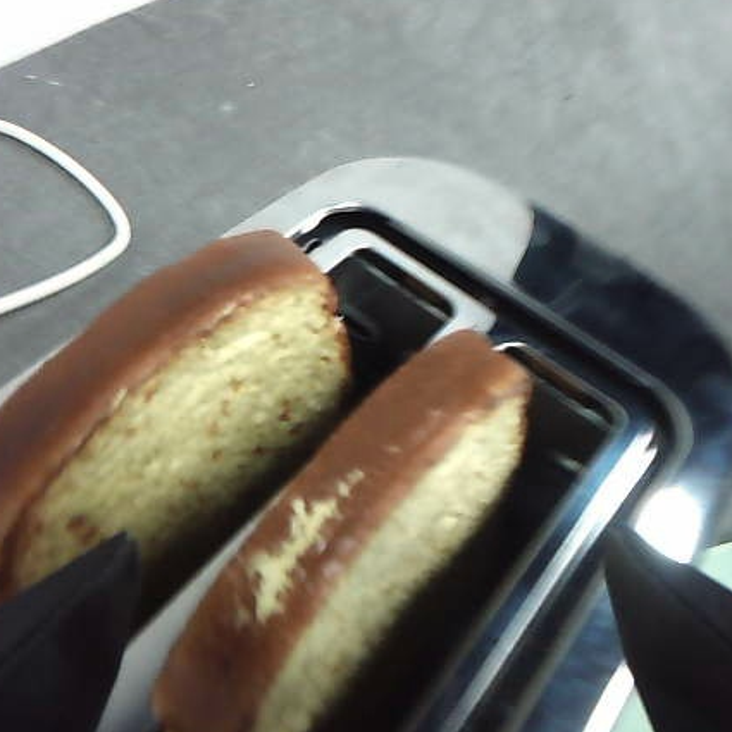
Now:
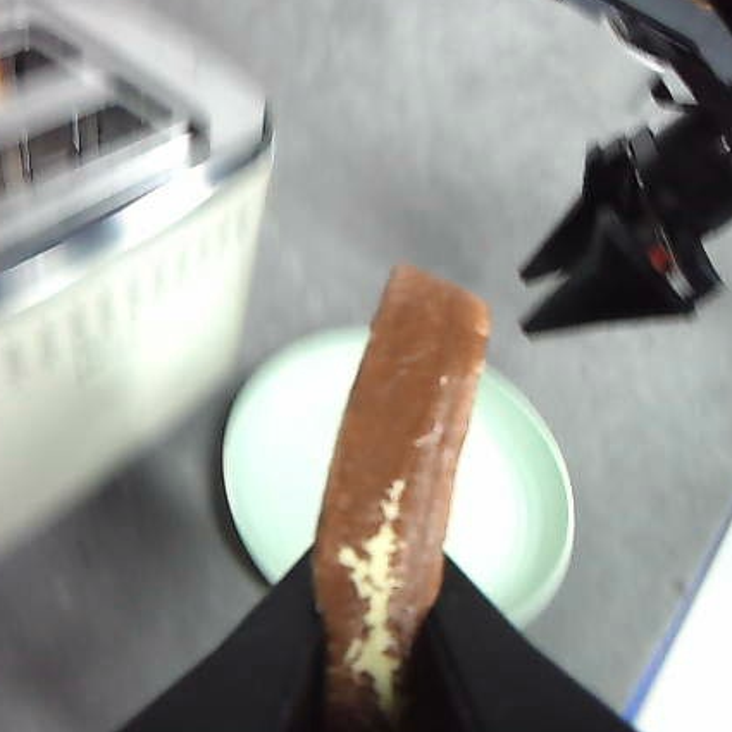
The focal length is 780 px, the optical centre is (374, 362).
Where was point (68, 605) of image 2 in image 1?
out of view
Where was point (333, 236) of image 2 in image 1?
hidden
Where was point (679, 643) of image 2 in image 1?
out of view
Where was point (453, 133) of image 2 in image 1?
out of view
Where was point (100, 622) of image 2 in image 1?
out of view
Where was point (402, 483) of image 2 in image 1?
moved
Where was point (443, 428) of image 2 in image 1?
moved
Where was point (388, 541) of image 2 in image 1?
moved
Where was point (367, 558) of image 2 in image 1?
moved
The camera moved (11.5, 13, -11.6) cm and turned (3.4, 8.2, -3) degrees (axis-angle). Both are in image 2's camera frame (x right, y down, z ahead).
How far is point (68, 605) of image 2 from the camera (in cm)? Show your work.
Same point in image 1: out of view, so can't triangulate
Depth by eye ≈ 37.1 cm
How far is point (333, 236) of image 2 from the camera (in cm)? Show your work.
Same point in image 1: hidden, so can't triangulate
Depth by eye ≈ 58.9 cm
